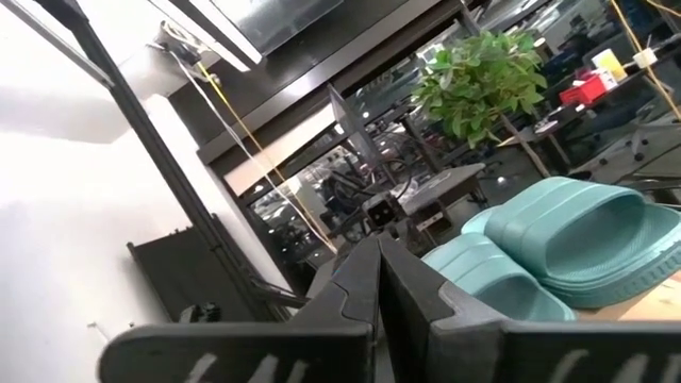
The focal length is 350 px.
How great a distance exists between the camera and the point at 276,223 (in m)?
4.005

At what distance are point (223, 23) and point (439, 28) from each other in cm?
252.3

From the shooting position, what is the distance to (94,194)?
3129 mm

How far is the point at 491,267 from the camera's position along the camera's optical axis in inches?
9.95

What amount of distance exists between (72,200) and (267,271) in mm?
1899

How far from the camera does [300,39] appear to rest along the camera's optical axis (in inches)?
146.21

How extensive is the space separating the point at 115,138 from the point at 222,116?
44.72 inches

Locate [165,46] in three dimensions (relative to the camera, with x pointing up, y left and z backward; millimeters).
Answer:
(1348, 1666, -3138)

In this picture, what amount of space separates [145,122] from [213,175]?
10.758ft

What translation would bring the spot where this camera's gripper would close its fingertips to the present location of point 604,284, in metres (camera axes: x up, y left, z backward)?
(-0.037, -0.147, -0.100)

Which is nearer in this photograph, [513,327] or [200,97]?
[513,327]

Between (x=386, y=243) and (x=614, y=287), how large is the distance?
0.615 ft

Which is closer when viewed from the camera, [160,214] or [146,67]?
[146,67]

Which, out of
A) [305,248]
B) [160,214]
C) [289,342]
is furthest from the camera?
[305,248]

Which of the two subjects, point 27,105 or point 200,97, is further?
point 200,97

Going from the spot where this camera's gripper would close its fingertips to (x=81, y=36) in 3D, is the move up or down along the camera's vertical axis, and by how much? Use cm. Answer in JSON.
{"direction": "up", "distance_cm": 36.6}

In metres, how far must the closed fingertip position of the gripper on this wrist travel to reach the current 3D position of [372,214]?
0.531

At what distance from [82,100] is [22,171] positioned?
0.738 metres

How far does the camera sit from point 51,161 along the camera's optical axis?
9.695ft

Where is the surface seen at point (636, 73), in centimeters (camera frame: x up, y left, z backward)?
(80.2, -194.4, -229.6)

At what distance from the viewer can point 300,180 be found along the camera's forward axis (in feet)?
12.786

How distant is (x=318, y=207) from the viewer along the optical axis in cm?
389.8

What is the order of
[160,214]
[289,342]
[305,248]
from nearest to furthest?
[289,342] → [160,214] → [305,248]

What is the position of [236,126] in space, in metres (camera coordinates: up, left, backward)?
(0.757, 1.241, -3.878)

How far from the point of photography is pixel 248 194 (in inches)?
158.05

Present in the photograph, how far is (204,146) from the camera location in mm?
3911

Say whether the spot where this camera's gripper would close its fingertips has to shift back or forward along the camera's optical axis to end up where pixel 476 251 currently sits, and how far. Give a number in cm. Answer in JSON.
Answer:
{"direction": "forward", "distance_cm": 16.7}
